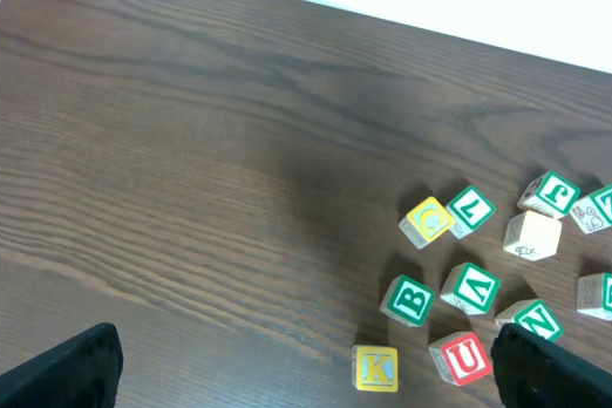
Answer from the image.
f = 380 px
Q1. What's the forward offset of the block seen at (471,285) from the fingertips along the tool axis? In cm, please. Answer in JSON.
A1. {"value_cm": 16.9}

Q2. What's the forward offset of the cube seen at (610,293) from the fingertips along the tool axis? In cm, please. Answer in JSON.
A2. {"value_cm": 16.9}

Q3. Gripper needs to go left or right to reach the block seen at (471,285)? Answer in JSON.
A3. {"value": "right"}

